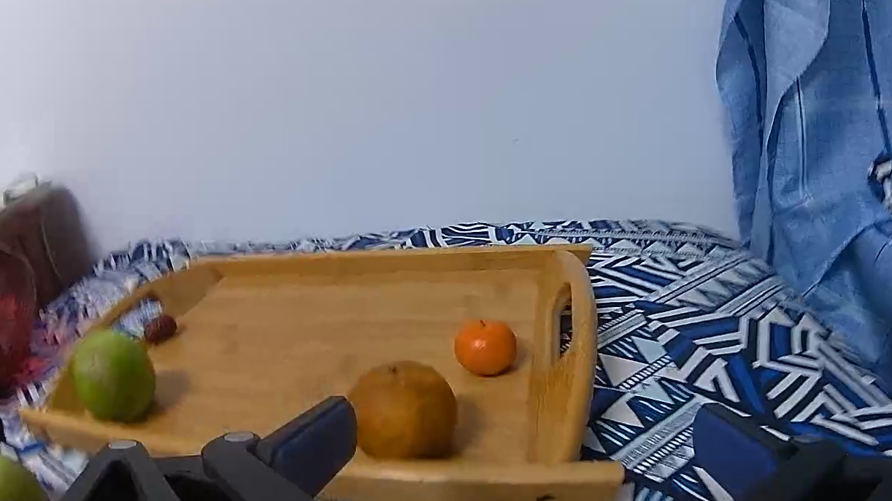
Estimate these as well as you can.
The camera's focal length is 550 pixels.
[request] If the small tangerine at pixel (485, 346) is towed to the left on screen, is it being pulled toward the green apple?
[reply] yes
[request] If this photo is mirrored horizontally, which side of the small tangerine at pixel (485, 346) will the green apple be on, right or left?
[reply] right
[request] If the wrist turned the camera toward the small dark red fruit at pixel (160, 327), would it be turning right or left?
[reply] left
